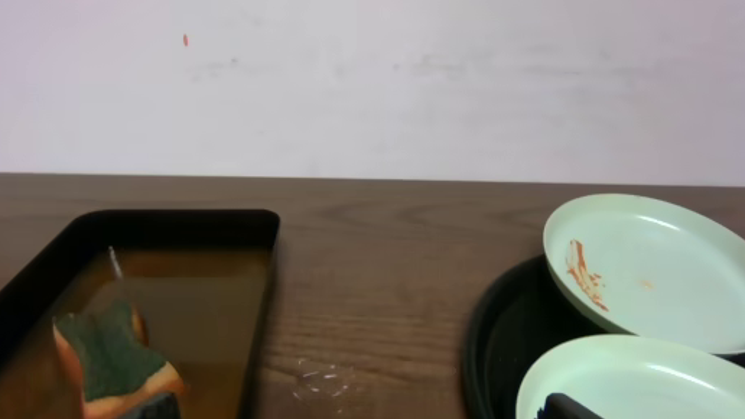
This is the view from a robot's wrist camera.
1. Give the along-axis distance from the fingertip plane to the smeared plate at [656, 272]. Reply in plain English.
Counting only the direction the gripper points, the smeared plate at [656, 272] is ahead of the jaw tips by 28.2 centimetres.
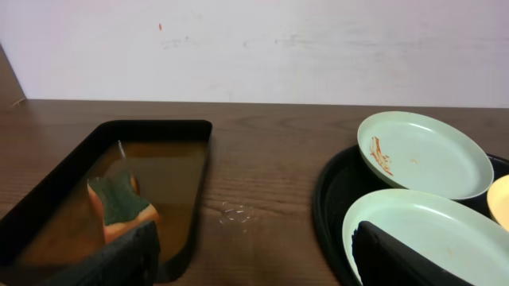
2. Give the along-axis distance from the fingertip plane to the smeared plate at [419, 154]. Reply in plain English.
Counting only the direction the gripper points, the smeared plate at [419, 154] is ahead of the jaw tips by 28.2 centimetres.
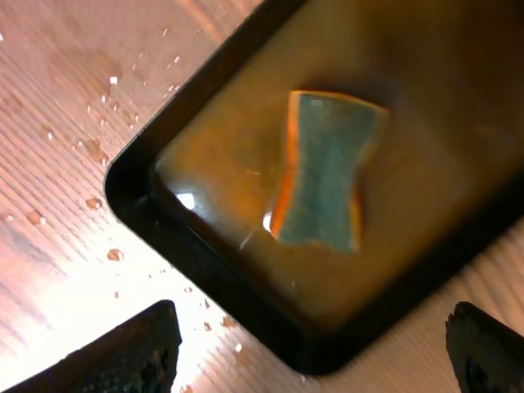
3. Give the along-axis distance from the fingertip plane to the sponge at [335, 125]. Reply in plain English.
Counting only the direction the gripper points, the sponge is ahead of the jaw tips by 12.6 centimetres.
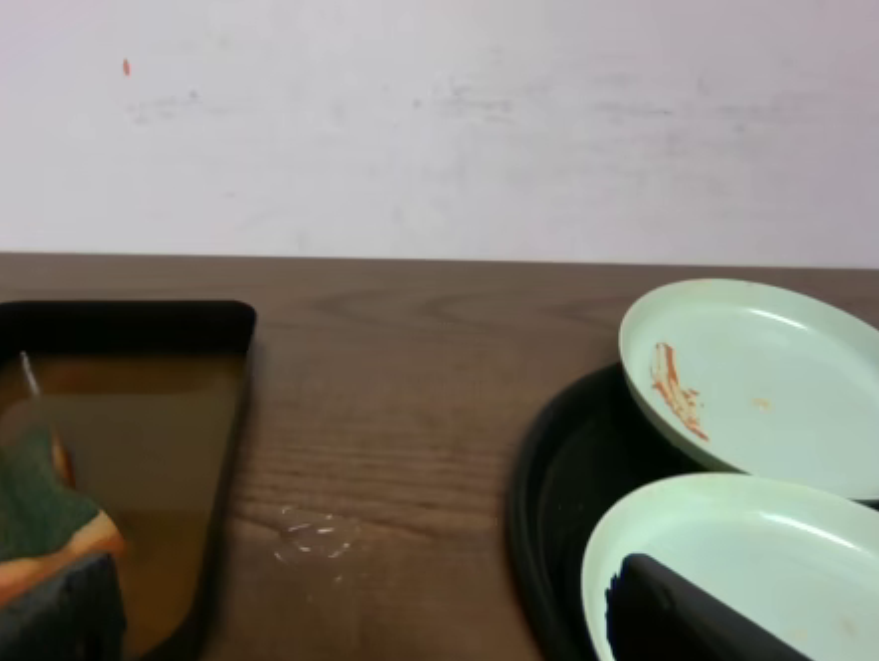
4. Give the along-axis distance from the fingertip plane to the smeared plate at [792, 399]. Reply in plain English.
Counting only the direction the gripper points, the smeared plate at [792, 399] is ahead of the jaw tips by 27.1 centimetres.
